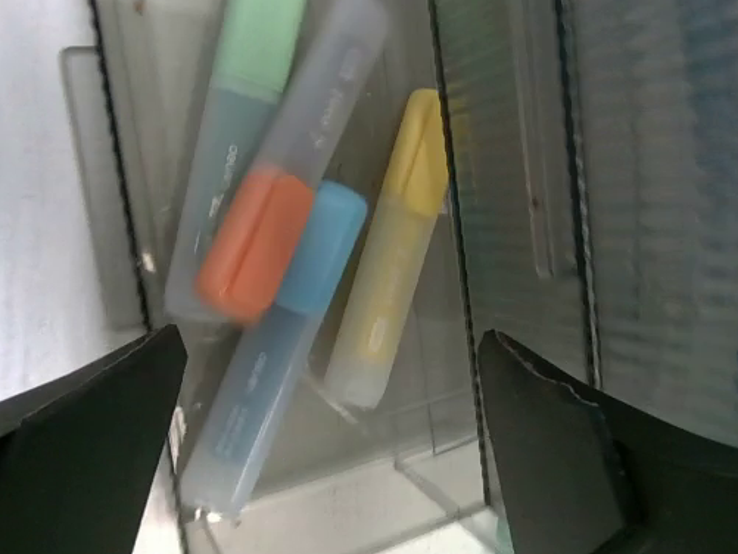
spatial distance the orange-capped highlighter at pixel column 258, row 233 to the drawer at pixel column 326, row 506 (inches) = 4.8
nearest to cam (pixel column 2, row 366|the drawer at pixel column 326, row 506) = pixel column 2, row 366
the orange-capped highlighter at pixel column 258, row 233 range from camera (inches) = 6.5
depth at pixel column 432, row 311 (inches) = 9.4
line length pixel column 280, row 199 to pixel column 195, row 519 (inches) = 4.8
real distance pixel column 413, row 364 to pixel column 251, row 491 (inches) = 3.2
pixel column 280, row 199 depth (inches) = 6.6
